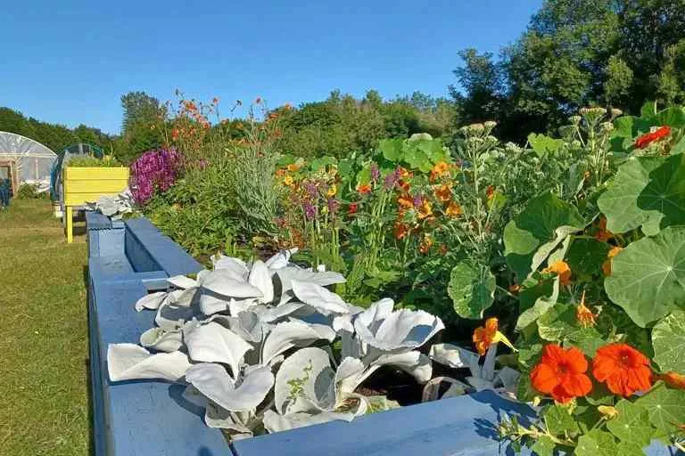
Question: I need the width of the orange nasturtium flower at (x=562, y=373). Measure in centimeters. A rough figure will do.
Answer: 6 cm

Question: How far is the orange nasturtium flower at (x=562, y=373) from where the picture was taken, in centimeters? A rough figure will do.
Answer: 81 cm

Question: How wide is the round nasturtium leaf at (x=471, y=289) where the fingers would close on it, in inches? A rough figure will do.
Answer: 3 in

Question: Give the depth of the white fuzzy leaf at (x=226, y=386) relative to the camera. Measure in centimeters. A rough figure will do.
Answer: 85 cm

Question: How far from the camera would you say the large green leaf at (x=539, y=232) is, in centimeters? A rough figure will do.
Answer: 98 cm

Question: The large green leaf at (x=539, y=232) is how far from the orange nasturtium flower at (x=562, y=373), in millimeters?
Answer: 227 mm

